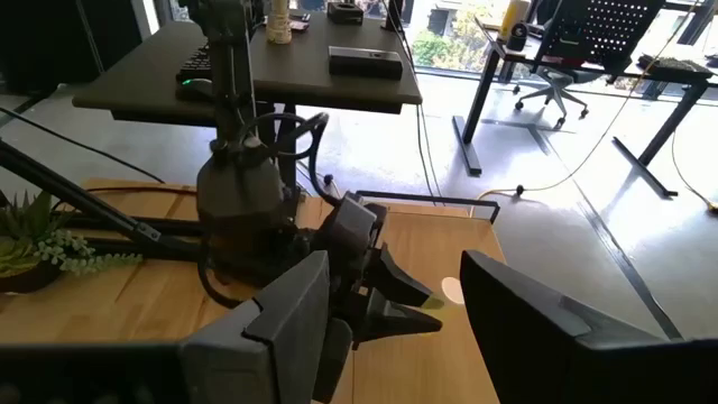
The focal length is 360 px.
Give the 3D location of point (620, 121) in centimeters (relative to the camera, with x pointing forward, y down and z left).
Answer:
(320.6, -71.7, -226.4)

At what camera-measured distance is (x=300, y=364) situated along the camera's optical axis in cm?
7.3

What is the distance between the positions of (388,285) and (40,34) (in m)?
3.171

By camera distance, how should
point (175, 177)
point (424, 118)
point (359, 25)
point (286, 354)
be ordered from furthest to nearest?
1. point (424, 118)
2. point (175, 177)
3. point (359, 25)
4. point (286, 354)

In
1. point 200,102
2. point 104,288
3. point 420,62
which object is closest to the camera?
point 104,288

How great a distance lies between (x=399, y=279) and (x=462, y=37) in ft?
11.774

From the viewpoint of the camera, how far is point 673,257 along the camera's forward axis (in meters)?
2.008

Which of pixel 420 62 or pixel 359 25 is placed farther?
pixel 420 62

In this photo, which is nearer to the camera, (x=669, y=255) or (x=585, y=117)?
(x=669, y=255)

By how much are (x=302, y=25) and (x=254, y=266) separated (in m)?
0.961

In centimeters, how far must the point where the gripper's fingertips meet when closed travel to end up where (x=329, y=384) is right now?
22.9

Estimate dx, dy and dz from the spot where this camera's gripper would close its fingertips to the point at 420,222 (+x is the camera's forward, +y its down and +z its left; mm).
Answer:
(397, 10, -64)

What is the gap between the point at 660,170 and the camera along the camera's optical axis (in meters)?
2.705

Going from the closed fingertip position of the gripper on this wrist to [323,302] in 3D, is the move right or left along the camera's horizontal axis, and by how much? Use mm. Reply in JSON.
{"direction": "left", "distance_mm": 22}

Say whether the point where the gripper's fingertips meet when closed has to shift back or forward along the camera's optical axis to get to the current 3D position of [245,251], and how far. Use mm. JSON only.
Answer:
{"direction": "forward", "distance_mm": 203}

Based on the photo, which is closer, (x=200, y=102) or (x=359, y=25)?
(x=200, y=102)

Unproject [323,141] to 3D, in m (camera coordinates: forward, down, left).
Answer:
(2.481, -0.411, 0.294)

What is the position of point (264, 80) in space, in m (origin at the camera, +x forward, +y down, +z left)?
(0.794, -0.268, 0.225)

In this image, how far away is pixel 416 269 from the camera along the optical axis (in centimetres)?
44.2

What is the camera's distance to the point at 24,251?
47.9 cm

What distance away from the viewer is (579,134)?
3016 millimetres

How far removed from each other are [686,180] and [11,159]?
11.631 ft

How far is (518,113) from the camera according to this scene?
3156 millimetres

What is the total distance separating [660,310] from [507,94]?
229.5 cm

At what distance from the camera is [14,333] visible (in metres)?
0.468

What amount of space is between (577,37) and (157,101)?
1.909 metres

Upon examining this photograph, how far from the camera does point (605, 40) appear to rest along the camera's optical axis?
181.6 cm
